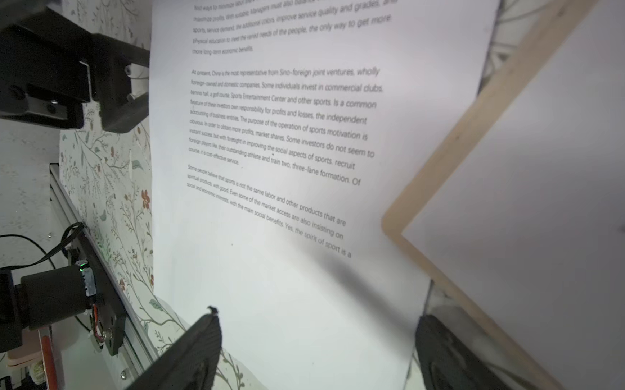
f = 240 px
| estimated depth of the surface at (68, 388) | 52.9 cm |
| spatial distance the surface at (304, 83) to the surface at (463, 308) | 11.3 cm |
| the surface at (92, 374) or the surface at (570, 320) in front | the surface at (570, 320) |
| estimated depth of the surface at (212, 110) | 16.6 cm |
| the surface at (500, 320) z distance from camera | 7.9 cm |
